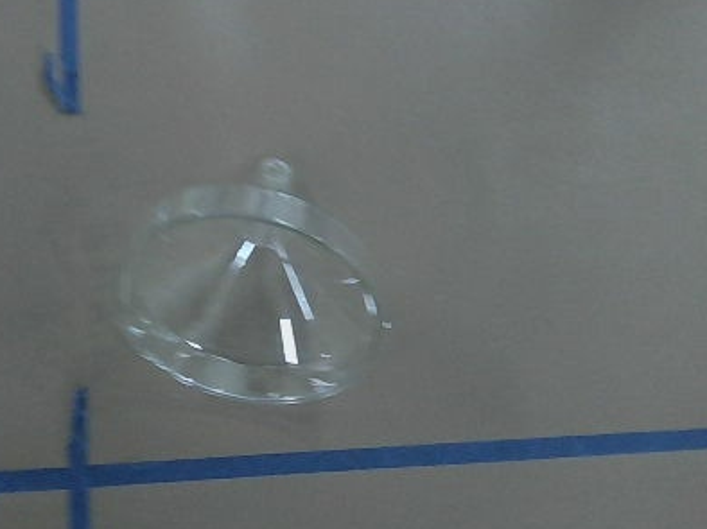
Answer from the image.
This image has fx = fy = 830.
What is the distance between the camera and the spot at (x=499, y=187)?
42.5 cm

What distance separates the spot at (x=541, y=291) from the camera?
41.3 cm

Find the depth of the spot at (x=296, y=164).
41.7 cm

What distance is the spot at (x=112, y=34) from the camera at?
42.3 cm

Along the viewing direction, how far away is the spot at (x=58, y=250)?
39.1 cm

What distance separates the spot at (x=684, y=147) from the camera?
44.2 cm

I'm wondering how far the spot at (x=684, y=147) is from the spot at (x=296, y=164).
19.9 cm

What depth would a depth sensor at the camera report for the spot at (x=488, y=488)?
38.7 cm

